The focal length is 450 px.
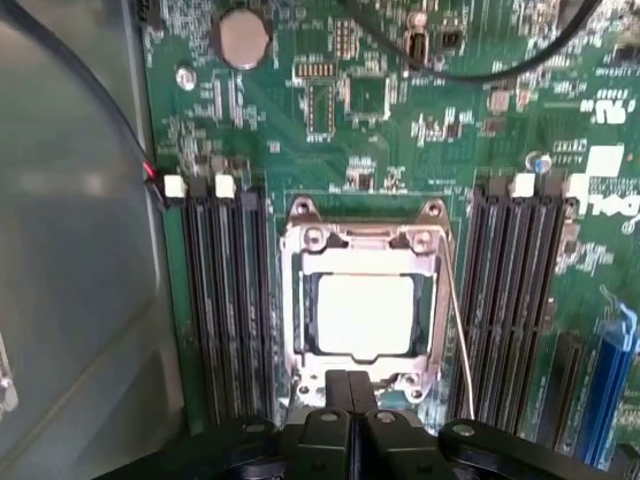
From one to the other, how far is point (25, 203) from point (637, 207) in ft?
0.74

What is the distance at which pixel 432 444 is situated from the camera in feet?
0.31

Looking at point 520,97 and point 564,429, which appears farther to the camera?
point 564,429

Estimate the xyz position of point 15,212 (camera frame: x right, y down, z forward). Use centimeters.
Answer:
(-7.8, -0.7, 11.4)

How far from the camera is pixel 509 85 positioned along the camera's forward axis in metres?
0.18

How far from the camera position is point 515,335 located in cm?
21.0

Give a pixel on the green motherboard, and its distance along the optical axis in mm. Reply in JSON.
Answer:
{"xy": [405, 127], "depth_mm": 187}

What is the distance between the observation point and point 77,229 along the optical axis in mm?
142

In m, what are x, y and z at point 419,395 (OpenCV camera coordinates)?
(0.051, 0.079, 0.227)

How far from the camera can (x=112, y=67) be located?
164mm

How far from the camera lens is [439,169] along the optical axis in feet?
0.63

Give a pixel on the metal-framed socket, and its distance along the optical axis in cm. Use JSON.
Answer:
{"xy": [303, 238], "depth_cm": 19.8}

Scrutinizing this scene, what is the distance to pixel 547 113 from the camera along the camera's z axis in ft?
0.60

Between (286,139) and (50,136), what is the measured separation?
9.0 cm

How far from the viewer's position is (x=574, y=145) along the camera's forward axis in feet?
0.61

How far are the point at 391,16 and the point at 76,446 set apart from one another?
18.8cm

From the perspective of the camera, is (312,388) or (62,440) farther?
(312,388)

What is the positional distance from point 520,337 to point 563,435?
0.07 m

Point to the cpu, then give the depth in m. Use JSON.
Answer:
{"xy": [365, 314], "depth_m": 0.206}

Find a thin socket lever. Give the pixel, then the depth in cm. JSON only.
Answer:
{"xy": [459, 327], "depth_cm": 20.9}

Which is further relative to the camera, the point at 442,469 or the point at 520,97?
the point at 520,97
